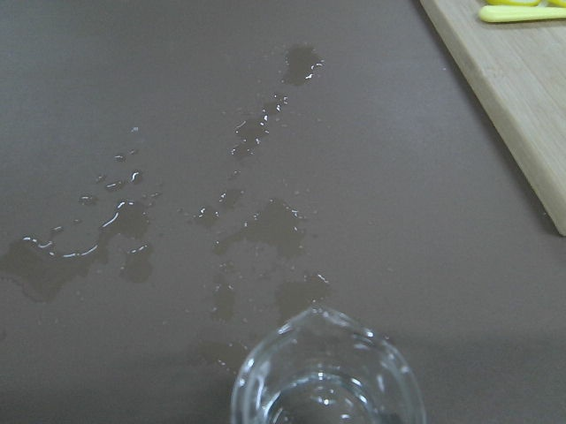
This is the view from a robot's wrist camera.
Q: What's the range from the camera to pixel <174, 286>?
A: The estimated depth of pixel <174, 286> from the camera is 222 millimeters.
Q: Camera-to-pixel <73, 34> range?
A: As far as I can tell, pixel <73, 34> is 378 millimeters from the camera.
Q: Is pixel <467, 42> further away from the camera than pixel <180, 223>? Reply YES or NO.
A: YES.
Q: Which has the lower depth value, pixel <444, 126> or pixel <263, 279>?
A: Between pixel <444, 126> and pixel <263, 279>, the one more in the foreground is pixel <263, 279>.
Q: dist pixel <263, 279> to pixel <467, 42>?
A: As the crow flies, pixel <263, 279> to pixel <467, 42> is 271 millimeters.
Q: What's the camera depth reading for pixel <437, 167>?
A: Pixel <437, 167> has a depth from the camera of 279 millimeters.
